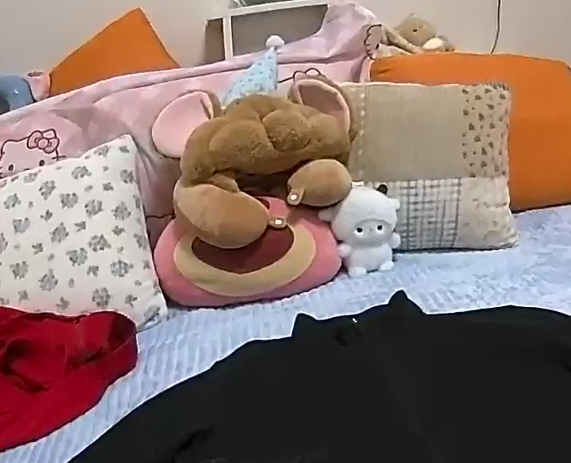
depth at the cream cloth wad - Cream cloth wad not found
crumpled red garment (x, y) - (4, 392)
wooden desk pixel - Wooden desk not found
